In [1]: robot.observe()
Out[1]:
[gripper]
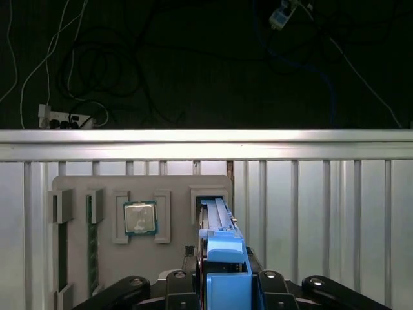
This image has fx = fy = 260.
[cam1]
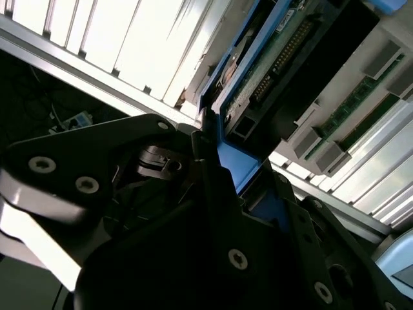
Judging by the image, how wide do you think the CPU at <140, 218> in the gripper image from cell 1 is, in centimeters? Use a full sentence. The width of the CPU at <140, 218> in the gripper image from cell 1 is 3.6 centimeters.
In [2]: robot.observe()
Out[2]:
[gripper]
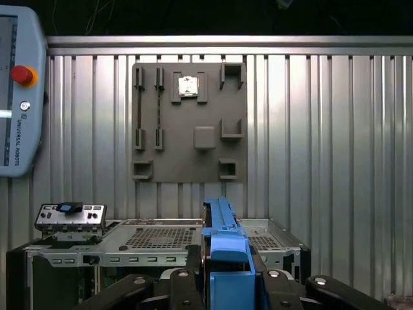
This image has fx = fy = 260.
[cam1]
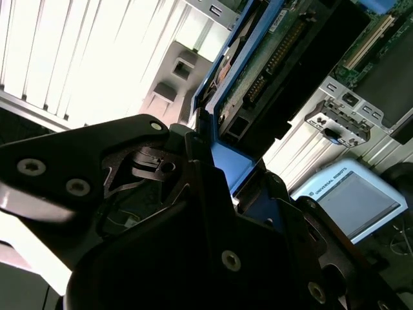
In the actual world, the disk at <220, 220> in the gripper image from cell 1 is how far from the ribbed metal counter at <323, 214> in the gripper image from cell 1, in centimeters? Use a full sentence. The Euclidean distance from the disk at <220, 220> in the gripper image from cell 1 to the ribbed metal counter at <323, 214> in the gripper image from cell 1 measures 19.3 centimeters.
